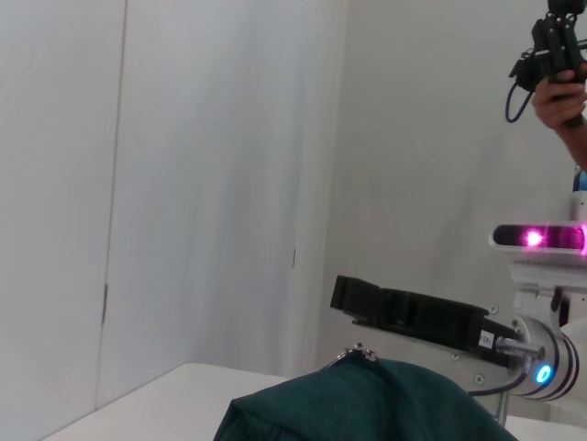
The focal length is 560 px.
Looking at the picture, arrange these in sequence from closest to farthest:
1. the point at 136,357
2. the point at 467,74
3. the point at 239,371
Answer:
the point at 136,357 < the point at 239,371 < the point at 467,74

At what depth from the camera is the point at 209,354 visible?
3.028 feet

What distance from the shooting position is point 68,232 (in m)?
0.551

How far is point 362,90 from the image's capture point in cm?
161.5

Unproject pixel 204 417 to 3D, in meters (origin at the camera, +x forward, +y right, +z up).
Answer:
(0.649, -0.095, -0.224)

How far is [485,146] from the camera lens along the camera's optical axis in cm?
155.3

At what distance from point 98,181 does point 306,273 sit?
94.9 centimetres

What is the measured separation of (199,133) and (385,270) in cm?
96.7

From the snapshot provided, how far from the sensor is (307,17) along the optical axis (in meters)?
1.230

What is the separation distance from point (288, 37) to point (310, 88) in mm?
211

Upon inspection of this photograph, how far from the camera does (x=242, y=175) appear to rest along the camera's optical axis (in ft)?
3.179

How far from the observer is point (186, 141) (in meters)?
0.760

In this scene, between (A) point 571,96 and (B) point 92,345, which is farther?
(A) point 571,96

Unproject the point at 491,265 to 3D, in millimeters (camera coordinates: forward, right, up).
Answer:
(1566, 567, -119)

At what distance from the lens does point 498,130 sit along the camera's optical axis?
60.80 inches

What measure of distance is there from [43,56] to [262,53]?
1.810 feet

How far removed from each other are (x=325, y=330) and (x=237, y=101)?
948 mm

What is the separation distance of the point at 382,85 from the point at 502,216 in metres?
0.494

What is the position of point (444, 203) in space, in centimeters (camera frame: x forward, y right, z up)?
(158.3, 44.3, 5.5)

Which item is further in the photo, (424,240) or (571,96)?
(424,240)

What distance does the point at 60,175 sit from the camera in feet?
1.738

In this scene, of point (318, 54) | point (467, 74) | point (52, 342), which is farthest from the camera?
point (467, 74)
